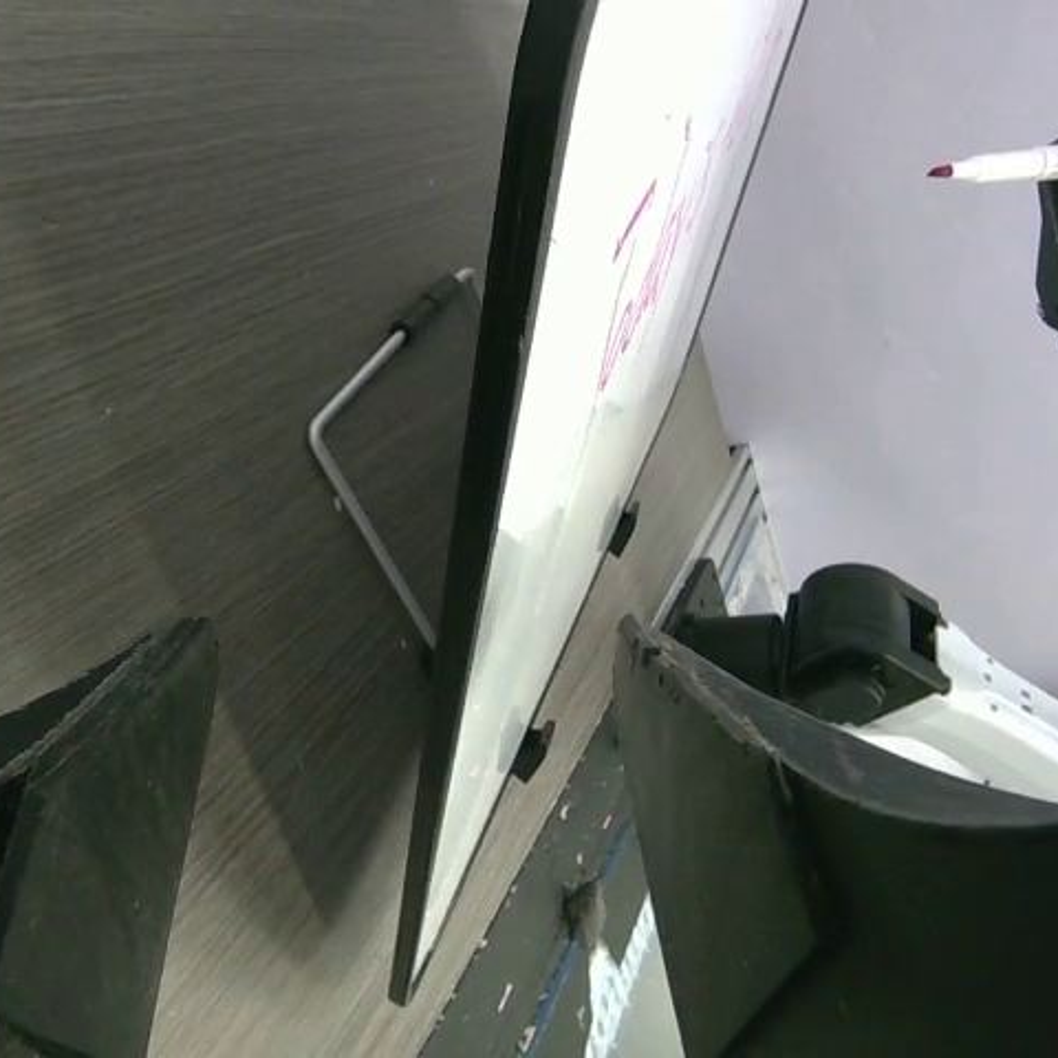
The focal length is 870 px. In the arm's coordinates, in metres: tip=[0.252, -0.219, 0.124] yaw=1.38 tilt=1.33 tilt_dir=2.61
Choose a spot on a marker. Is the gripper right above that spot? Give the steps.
Marker: at (1043, 164)
Spot straight below the gripper: (412, 639)
Gap right in the picture ~ 0.177 m
Gap up in the picture ~ 0.160 m
Picture right, in the arm's axes = (cos(yaw), sin(yaw)) = (cos(1.38), sin(1.38)) = (0.190, 0.982)
Picture up, in the arm's axes = (-sin(yaw), cos(yaw)) = (-0.982, 0.190)
Move = gap right * picture right + gap up * picture up = 0.177 * (0.190, 0.982) + 0.160 * (-0.982, 0.190) = (-0.123, 0.204) m
Goal = tip + move = (0.252, -0.219) + (-0.123, 0.204) = (0.129, -0.015) m
Length of the move = sqrt((-0.123)**2 + 0.204**2) = 0.238 m
Lined up (within 0.02 m)? 0.238 >= 0.02, so no
